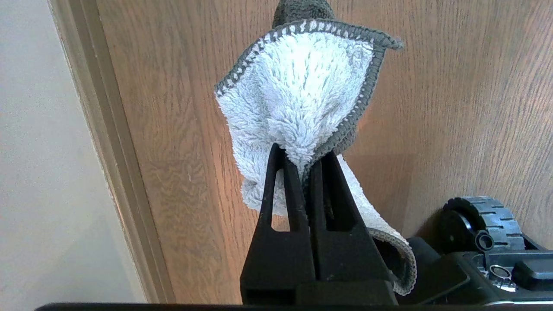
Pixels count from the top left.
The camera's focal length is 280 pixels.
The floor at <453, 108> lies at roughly 467 mm from the camera.
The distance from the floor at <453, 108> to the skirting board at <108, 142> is 556 mm.
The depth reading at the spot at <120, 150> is 454 mm.
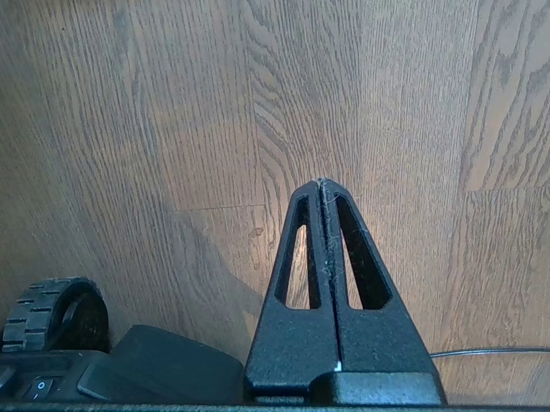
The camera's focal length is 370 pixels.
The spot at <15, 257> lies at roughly 535 mm from the camera.
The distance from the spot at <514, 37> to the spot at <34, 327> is 628 mm.
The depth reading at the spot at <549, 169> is 439 mm.
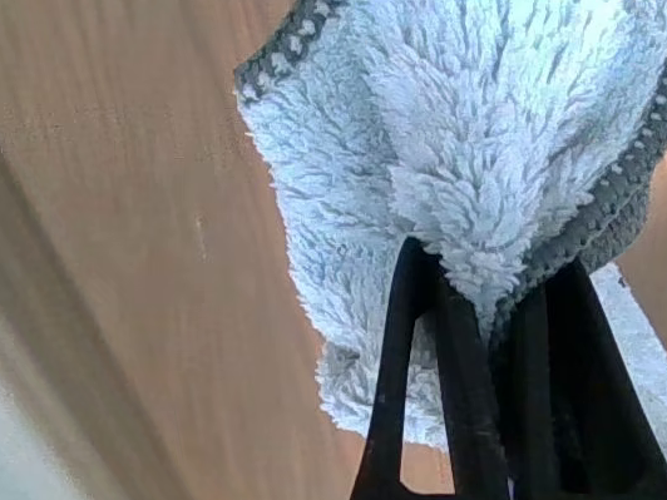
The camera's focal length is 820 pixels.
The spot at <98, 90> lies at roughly 401 mm from the camera.
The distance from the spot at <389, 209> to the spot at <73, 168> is 350 mm.
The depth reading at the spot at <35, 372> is 468 mm.
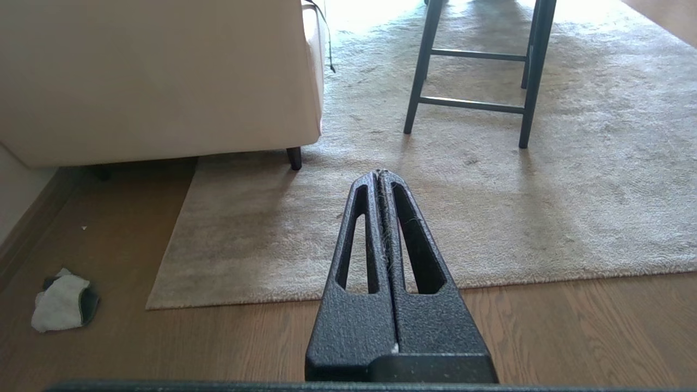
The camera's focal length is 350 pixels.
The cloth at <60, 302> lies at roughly 816 mm from the camera.
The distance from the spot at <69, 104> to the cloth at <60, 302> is 470 mm.
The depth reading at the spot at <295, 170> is 1103 mm.
